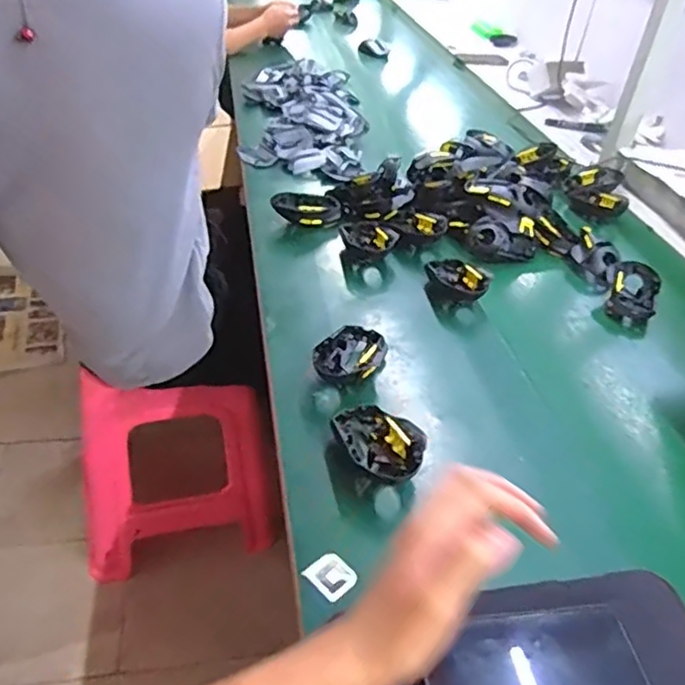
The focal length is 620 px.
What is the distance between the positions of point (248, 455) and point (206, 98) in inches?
28.47

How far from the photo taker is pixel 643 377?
3.357ft

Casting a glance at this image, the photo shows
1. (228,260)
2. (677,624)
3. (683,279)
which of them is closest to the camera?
(677,624)

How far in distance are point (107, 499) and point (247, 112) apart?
94.0 cm

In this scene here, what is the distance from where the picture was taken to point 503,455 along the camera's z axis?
664 millimetres

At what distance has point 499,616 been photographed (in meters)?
0.49

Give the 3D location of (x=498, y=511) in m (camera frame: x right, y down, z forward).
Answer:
(0.091, 0.098, 0.360)

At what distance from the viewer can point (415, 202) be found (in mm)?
1099

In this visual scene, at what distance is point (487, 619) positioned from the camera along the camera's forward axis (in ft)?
1.59

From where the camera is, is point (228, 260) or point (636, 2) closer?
point (228, 260)

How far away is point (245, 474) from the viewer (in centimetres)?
129.3

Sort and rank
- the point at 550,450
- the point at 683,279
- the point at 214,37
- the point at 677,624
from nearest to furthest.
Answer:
1. the point at 677,624
2. the point at 550,450
3. the point at 214,37
4. the point at 683,279

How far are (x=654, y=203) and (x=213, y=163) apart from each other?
969mm

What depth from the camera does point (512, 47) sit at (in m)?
2.24

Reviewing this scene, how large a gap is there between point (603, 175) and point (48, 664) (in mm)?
1417

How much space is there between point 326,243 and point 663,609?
2.246ft

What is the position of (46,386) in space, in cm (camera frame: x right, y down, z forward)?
(-90.6, 13.4, 192.4)

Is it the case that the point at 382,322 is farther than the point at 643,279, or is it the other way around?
the point at 643,279

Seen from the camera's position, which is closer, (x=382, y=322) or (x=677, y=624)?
(x=677, y=624)

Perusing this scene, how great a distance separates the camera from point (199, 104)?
0.83 m

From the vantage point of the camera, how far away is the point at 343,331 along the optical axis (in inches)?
29.98

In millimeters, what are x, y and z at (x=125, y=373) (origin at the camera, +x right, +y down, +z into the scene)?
(-346, 50, 1002)

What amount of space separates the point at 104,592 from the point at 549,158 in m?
1.25
